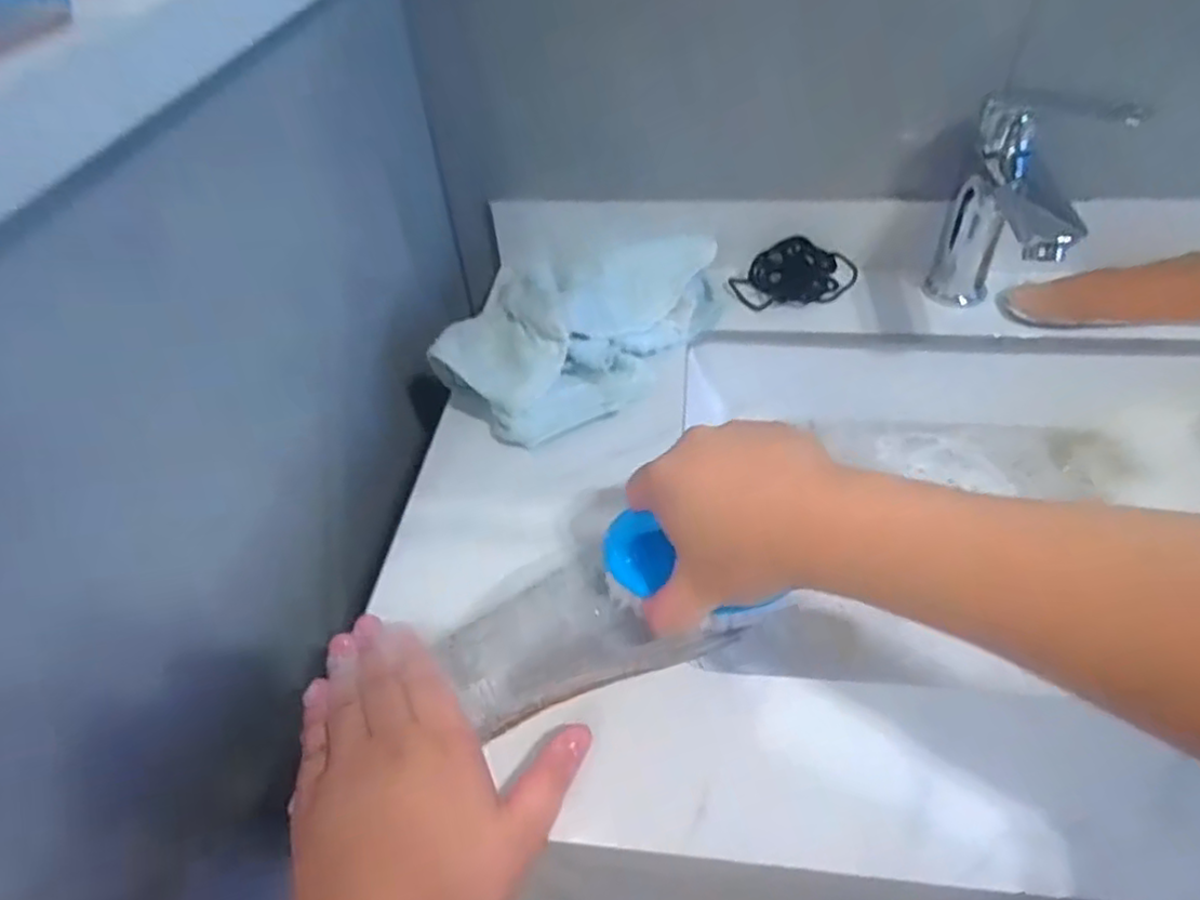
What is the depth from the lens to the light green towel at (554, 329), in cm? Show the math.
Edge pixels: (501, 442), (707, 236)
True size across the line of sight ≈ 22.7 cm
Size in the image = √((707 - 501)² + (442 - 236)²) = 291 px
Focal length ≈ 730 px
Depth = focal length · true size / size in the image = 730 · 22.7 / 291 = 56.9 cm
